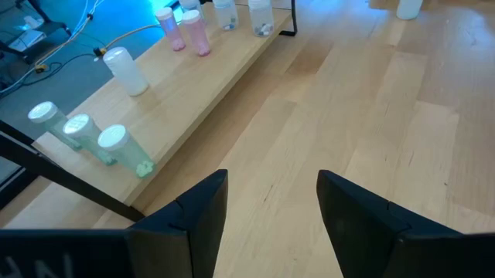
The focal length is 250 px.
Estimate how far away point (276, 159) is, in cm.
30.7
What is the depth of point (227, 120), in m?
0.361
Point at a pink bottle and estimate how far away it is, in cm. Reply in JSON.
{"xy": [193, 22], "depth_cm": 34.8}
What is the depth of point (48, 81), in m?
2.276
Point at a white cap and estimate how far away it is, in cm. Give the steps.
Position in the image: (43, 111)
Opposite edges: (30, 118), (55, 106)
Size in pixels = sqrt((55 - 30)^2 + (118 - 106)^2) = 28 px
Actual size: about 2.9 cm
Depth = focal length * actual size / size in pixels = 250 * 2.9 / 28 = 25.9 cm
